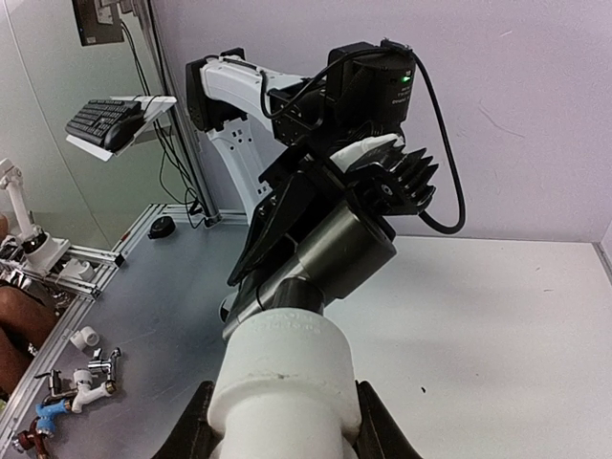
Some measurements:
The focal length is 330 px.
Tell me the distance from the camera to the fitting at column 284, row 379. Answer: Roughly 67mm
Please determine whether point column 190, row 156 is closer to the camera than point column 451, row 363. Answer: Nope
how far away is point column 395, row 139 from the camera in this shot Answer: Roughly 167mm
Okay, point column 554, row 300 versus point column 110, row 433: which one's closer to the camera? Answer: Point column 110, row 433
Estimate, in the real 3D scene, the distance from point column 85, row 183 to point column 190, row 156. Answer: Roughly 1188mm
I'd like the distance from the camera to point column 85, row 183. Answer: Roughly 1526mm
What is the distance between the camera and point column 163, row 81? Answer: Roughly 629mm
